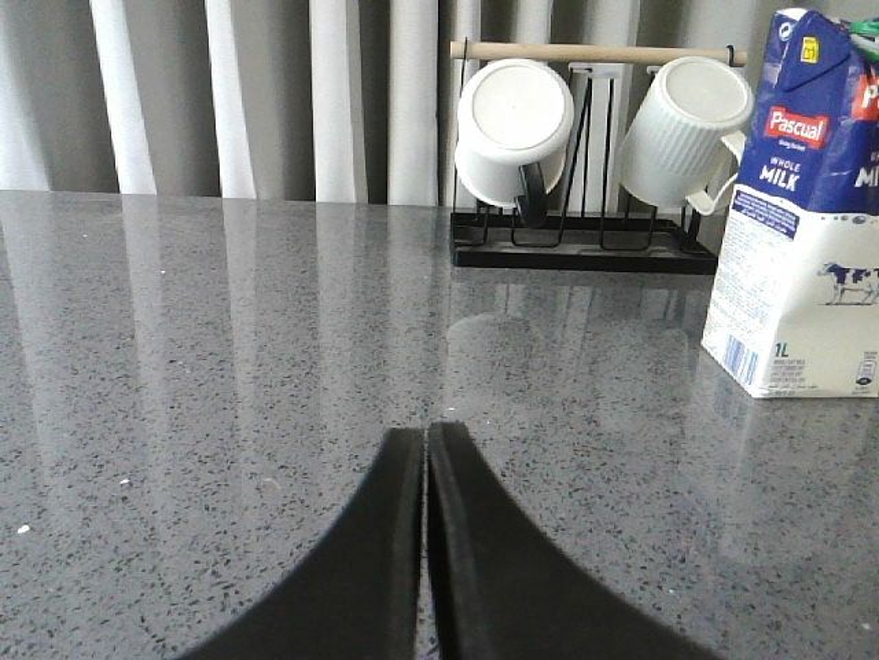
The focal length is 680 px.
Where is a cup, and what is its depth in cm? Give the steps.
Position in the image: (694, 110)
Edges: (666, 205), (706, 60)
Size in pixels = sqrt((706 - 666)**2 + (205 - 60)**2) = 150 px
Real size ~ 11.4 cm
Distance = focal length * real size / size in pixels = 680 * 11.4 / 150 = 51.7 cm
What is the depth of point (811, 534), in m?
0.278
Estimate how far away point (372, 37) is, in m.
0.722
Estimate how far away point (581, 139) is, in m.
0.654
